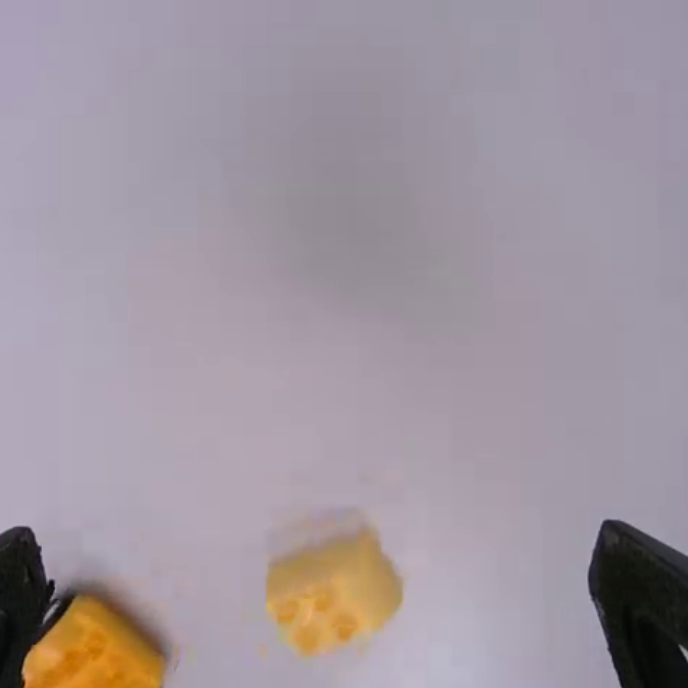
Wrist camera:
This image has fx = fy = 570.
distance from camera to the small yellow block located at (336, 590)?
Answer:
21.1 cm
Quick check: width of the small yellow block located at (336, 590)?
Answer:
5.1 cm
